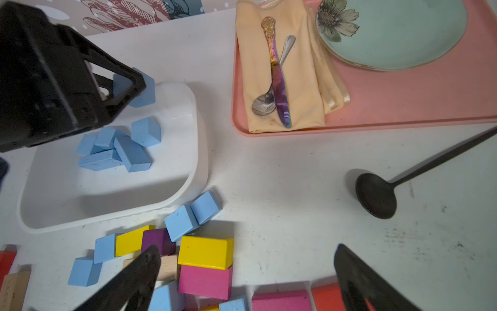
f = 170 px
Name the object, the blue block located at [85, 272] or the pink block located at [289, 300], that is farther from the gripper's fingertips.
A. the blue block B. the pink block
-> A
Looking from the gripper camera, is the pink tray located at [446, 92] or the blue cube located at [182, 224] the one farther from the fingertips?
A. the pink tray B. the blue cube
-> A
